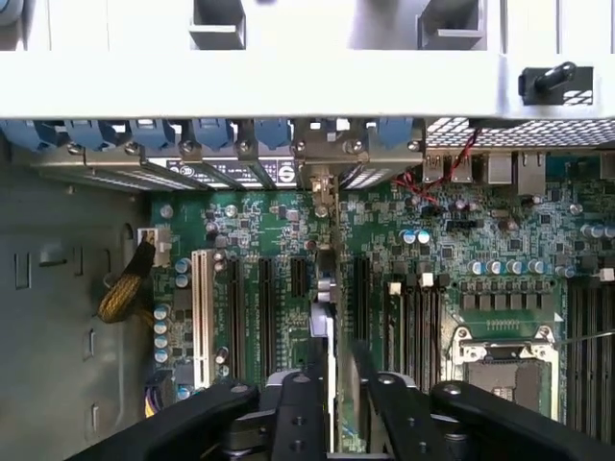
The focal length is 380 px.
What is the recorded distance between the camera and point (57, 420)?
163 mm

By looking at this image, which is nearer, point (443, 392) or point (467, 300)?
point (443, 392)

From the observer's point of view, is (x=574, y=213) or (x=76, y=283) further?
(x=574, y=213)

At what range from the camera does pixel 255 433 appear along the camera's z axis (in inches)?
3.75

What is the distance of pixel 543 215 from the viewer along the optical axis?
0.249m

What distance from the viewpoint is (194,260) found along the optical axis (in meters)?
0.234

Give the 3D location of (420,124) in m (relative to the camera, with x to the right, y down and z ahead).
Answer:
(0.041, -0.040, 0.137)

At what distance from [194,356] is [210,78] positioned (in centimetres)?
18.8

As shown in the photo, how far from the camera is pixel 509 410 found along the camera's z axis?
91mm

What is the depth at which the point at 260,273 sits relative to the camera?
0.792 feet

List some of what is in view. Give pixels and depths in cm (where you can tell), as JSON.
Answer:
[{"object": "thin flat gpu card", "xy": [325, 331]}, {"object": "green motherboard", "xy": [480, 240], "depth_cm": 24.9}]

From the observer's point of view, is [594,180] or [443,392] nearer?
[443,392]

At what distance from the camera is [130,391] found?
0.743ft

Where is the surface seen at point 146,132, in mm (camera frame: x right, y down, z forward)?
(-52, -34, 123)

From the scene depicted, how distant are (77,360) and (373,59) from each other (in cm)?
18.2

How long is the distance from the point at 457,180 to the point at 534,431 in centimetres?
17.3

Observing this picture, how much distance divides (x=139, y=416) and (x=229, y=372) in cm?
6.1

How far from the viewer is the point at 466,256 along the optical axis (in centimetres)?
24.9
